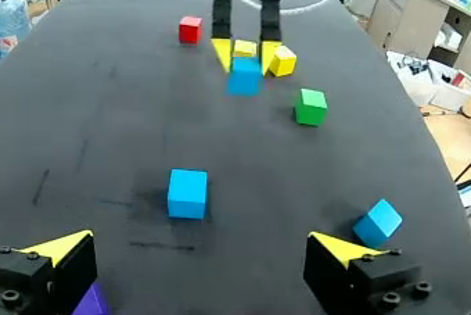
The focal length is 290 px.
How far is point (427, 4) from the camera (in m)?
1.34
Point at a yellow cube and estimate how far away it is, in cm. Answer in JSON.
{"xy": [283, 67], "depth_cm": 38.6}
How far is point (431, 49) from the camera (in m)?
1.60
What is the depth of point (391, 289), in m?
0.06
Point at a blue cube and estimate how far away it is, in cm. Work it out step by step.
Pixel: (187, 192)
Edge pixels: (187, 169), (187, 218)
Size in pixels = 218 - 169 = 49 px
Physical size ~ 4.1 cm
Distance from the camera = focal length * physical size / size in pixels = 290 * 4.1 / 49 = 24.3 cm
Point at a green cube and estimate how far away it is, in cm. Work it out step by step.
Pixel: (310, 101)
Edge pixels: (310, 90), (310, 125)
Size in pixels = 125 - 90 = 35 px
Physical size ~ 4.1 cm
Distance from the camera = focal length * physical size / size in pixels = 290 * 4.1 / 35 = 34.0 cm
